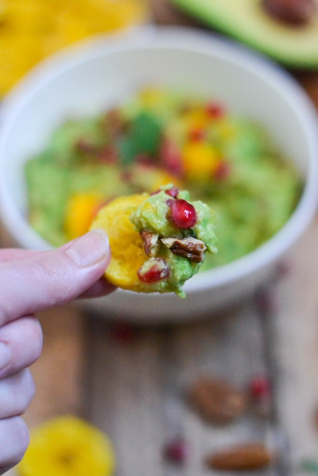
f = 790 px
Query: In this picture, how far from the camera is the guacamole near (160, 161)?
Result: About 356 mm
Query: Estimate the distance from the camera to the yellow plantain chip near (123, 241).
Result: About 248 mm
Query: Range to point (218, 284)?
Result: About 312 mm
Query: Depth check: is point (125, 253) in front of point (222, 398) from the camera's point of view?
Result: Yes
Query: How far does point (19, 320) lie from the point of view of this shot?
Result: About 240 mm
